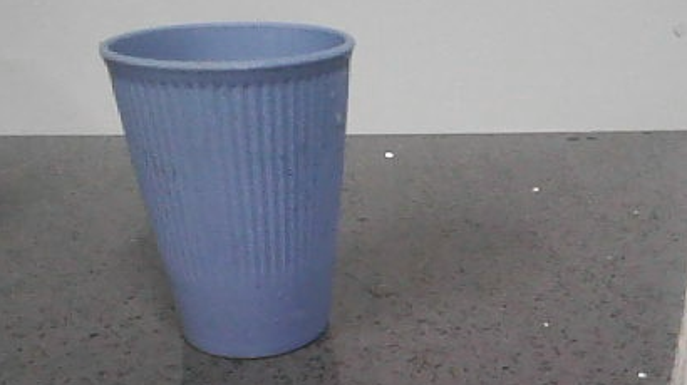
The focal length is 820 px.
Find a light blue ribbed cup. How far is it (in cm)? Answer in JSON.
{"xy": [233, 107], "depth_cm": 24.5}
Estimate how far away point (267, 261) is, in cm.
27.6
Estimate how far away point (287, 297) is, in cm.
28.7
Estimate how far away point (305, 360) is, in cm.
29.5
